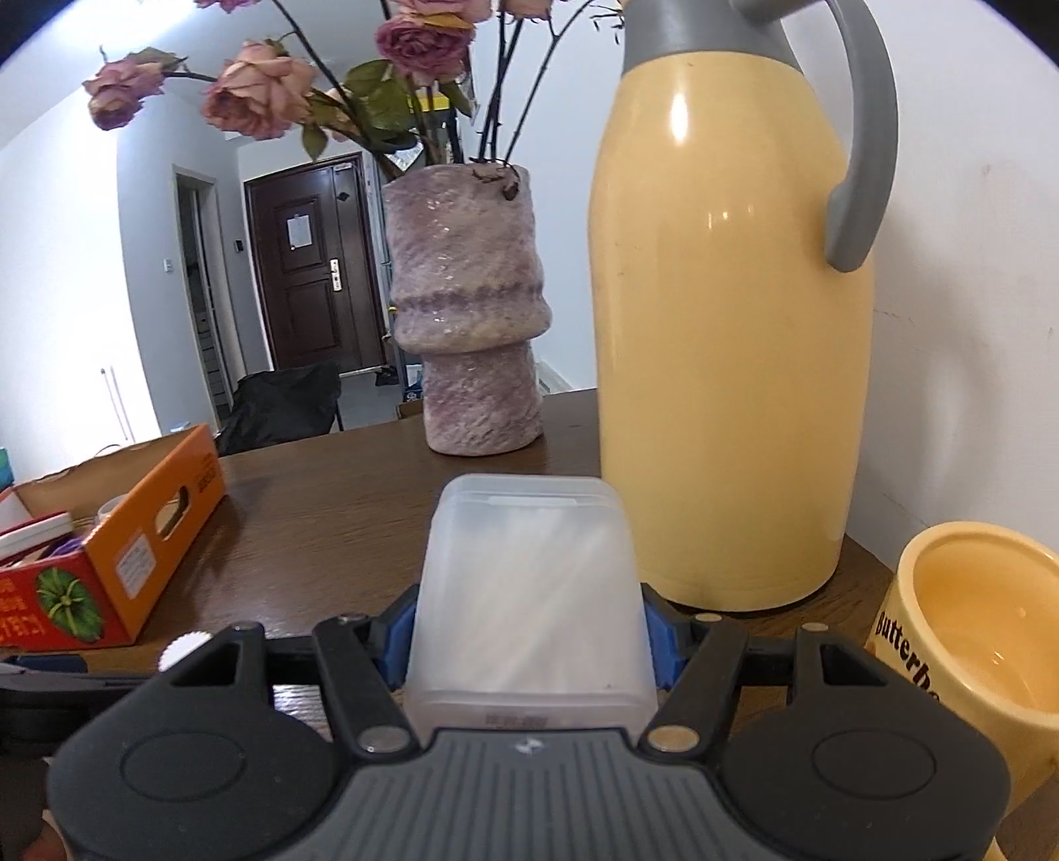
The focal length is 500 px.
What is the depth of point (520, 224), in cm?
34.8
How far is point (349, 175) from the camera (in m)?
3.680
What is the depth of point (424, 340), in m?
0.365
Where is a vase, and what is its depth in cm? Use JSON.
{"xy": [468, 276], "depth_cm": 34.0}
